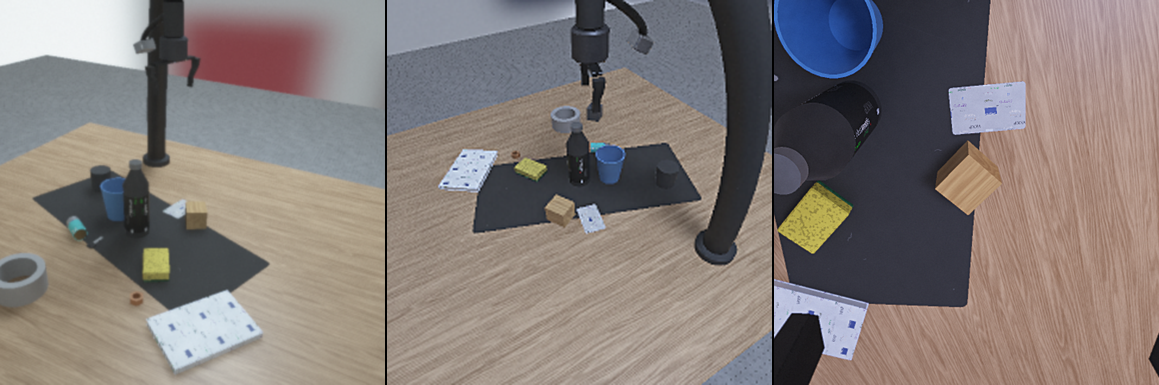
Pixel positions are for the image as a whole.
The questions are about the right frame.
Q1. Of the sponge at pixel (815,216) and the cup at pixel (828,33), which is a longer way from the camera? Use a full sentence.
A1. Measured from the camera, the farther of the sponge at pixel (815,216) and the cup at pixel (828,33) is the sponge.

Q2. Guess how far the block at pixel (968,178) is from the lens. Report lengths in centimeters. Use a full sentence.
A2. The block at pixel (968,178) lies at roughly 38.7 centimeters from the camera.

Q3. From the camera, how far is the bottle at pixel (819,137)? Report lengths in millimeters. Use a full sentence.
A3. From the lens, the bottle at pixel (819,137) is about 256 millimeters away.

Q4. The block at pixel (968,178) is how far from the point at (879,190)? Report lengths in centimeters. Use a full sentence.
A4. Measured in 3D, the distance from the point at (879,190) to the block at pixel (968,178) is 13.0 centimeters.

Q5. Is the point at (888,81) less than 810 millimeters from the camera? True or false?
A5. True.

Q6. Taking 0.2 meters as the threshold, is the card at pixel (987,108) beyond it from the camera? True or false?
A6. True.

